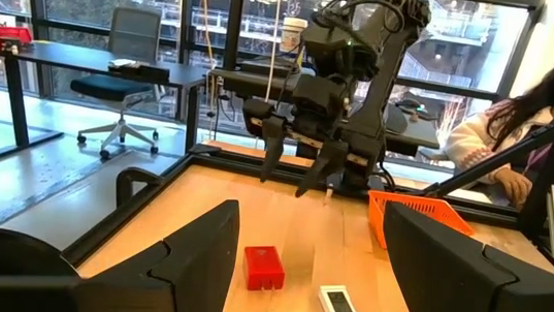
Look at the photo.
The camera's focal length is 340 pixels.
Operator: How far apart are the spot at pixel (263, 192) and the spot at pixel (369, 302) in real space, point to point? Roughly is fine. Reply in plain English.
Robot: The spot at pixel (369, 302) lies at a distance from the spot at pixel (263, 192) of about 0.3 m.
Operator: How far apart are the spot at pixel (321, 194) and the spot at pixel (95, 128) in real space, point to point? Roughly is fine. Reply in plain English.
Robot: The spot at pixel (95, 128) lies at a distance from the spot at pixel (321, 194) of about 3.1 m.
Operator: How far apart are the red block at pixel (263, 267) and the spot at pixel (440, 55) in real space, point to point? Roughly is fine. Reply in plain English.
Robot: The spot at pixel (440, 55) lies at a distance from the red block at pixel (263, 267) of about 3.6 m.
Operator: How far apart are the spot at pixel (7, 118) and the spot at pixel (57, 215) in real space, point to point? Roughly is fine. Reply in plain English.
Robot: The spot at pixel (57, 215) lies at a distance from the spot at pixel (7, 118) of about 1.9 m.
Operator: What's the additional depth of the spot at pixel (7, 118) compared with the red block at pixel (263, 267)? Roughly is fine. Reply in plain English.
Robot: Along the optical axis, the spot at pixel (7, 118) lies beyond the red block at pixel (263, 267) by 2.8 m.
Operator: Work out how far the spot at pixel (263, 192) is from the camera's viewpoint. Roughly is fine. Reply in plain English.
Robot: From where the picture was taken, the spot at pixel (263, 192) is about 0.7 m away.
